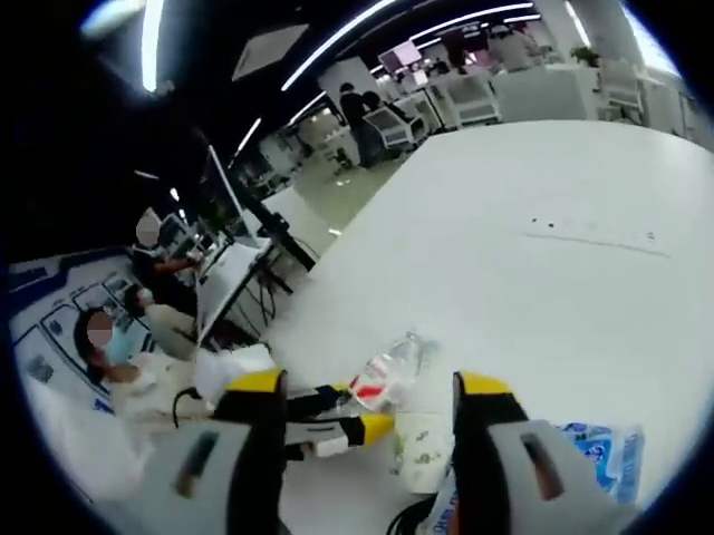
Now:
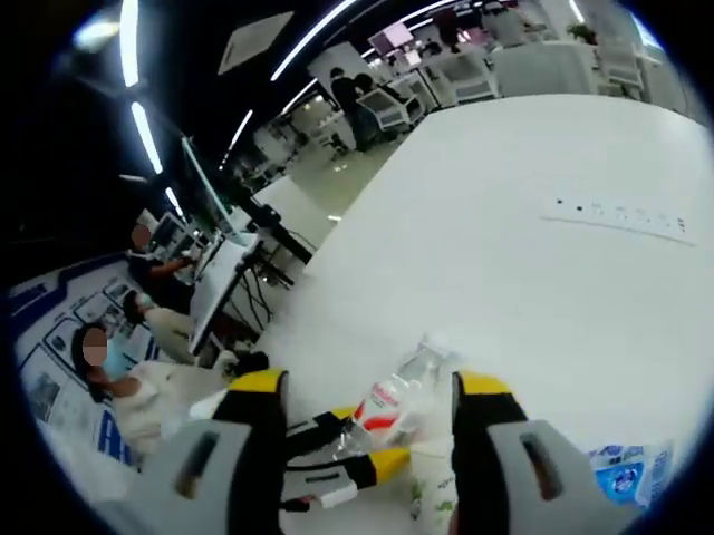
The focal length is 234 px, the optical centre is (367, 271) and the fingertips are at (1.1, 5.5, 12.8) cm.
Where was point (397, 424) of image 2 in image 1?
[385, 392]
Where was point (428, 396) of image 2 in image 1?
[411, 368]
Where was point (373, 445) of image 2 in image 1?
[363, 411]
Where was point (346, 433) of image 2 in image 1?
[341, 403]
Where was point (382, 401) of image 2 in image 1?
[372, 373]
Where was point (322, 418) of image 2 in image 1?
[322, 389]
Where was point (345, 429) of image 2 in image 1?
[340, 400]
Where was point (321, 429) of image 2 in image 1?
[320, 398]
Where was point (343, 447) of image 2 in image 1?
[338, 412]
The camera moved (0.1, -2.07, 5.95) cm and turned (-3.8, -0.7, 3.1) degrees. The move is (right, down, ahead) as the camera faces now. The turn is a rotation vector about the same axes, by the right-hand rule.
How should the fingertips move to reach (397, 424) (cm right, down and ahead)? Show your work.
Match in image 1: (385, 392)
Lens distortion: too large to triangulate
Estimated depth ≈ 16.6 cm
Right of the camera ≈ 2.6 cm
Down from the camera ≈ 12.9 cm
Offset = (right, down, depth) − fingertips = (2.6, 12.9, 16.6) − (1.1, 5.5, 12.8) = (1.5, 7.4, 3.8) cm
Would the fingertips close on that exact spot? no
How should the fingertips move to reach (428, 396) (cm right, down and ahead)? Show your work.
Match in image 1: (411, 368)
Lens distortion: too large to triangulate
Estimated depth ≈ 18.1 cm
Right of the camera ≈ 5.5 cm
Down from the camera ≈ 11.1 cm
Offset = (right, down, depth) − fingertips = (5.5, 11.1, 18.1) − (1.1, 5.5, 12.8) = (4.4, 5.6, 5.3) cm
Would the fingertips close on that exact spot? no
